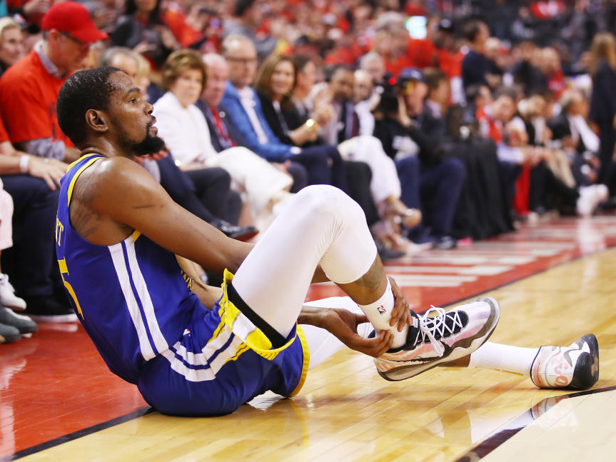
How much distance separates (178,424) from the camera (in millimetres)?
2332

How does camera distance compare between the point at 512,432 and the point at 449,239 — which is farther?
the point at 449,239

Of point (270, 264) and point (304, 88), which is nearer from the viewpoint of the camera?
point (270, 264)

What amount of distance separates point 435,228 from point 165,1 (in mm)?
3350

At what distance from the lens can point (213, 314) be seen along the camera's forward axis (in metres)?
2.28

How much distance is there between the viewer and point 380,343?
234 centimetres

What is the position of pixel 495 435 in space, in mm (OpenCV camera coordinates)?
(459, 501, 2123)

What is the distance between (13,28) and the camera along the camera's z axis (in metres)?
4.62

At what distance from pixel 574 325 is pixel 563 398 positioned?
118 cm

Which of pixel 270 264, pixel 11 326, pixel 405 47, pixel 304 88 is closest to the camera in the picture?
pixel 270 264

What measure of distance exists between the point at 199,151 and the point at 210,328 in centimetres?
303

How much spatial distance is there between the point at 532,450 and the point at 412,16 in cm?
1176

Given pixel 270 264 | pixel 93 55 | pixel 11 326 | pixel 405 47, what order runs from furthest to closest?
pixel 405 47 > pixel 93 55 > pixel 11 326 > pixel 270 264

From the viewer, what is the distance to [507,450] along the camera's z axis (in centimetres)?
200

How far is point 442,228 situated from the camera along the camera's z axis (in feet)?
23.4

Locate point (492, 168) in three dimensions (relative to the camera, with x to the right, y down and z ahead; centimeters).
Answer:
(169, -57, 798)

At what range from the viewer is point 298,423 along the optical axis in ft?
7.58

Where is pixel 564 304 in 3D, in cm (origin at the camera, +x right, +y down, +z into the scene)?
(121, 35, 410)

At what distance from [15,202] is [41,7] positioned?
1.78m

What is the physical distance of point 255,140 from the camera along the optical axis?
5.77 metres

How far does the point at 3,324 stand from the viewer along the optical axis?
3.64 m

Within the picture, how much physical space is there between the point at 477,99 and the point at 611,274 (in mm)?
4388

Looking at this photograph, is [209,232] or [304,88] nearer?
[209,232]
